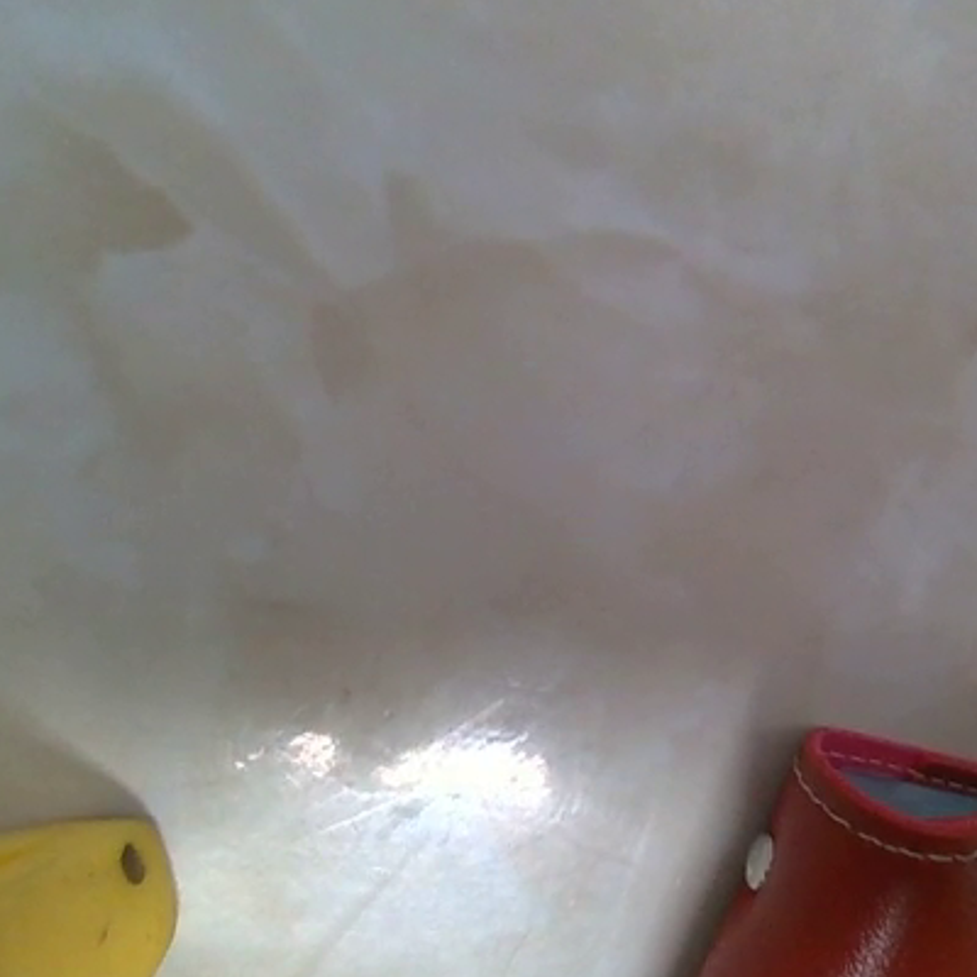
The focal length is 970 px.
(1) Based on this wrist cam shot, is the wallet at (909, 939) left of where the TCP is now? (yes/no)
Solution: No.
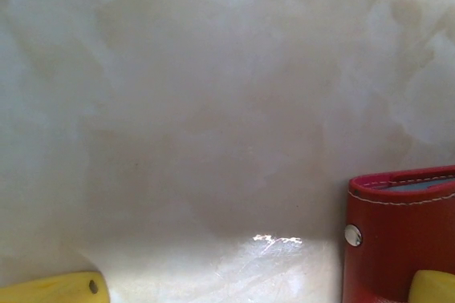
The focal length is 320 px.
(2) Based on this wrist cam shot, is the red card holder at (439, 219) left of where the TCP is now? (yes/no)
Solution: No.
